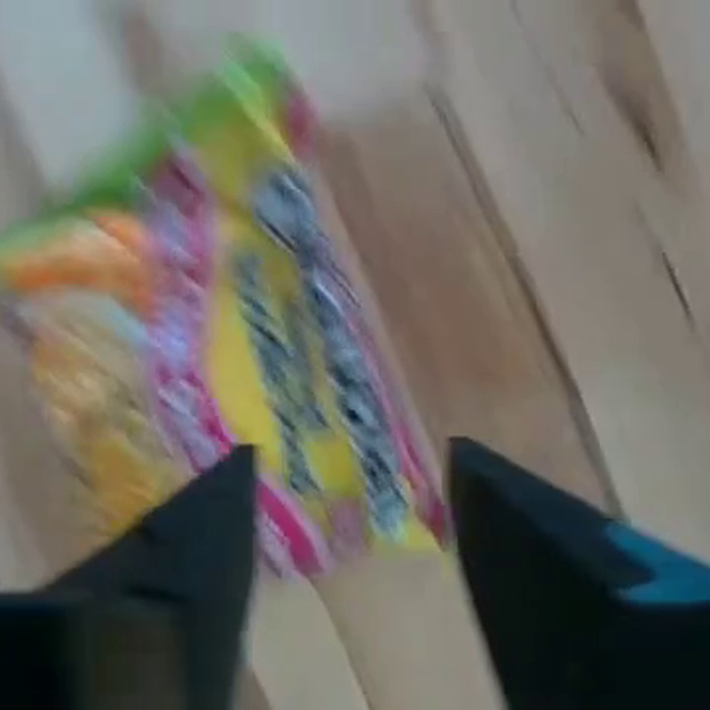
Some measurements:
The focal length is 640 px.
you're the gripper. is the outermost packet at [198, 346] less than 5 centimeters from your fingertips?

nope

